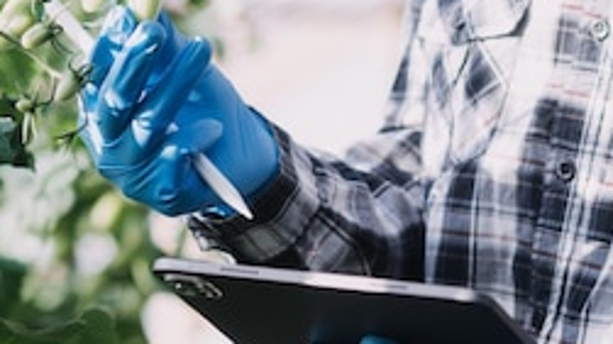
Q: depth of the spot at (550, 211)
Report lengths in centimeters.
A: Roughly 193.2 cm from the viewpoint.
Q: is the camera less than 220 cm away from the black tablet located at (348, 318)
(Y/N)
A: Y
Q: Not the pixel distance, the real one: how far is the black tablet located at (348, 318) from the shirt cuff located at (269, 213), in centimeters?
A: I'd say 22.4 cm.
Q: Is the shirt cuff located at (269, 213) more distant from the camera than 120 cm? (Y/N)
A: Y
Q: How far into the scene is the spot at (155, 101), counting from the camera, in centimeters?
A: Around 181.9 cm.
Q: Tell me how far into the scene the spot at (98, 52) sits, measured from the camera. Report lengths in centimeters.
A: The depth is 179.7 cm.
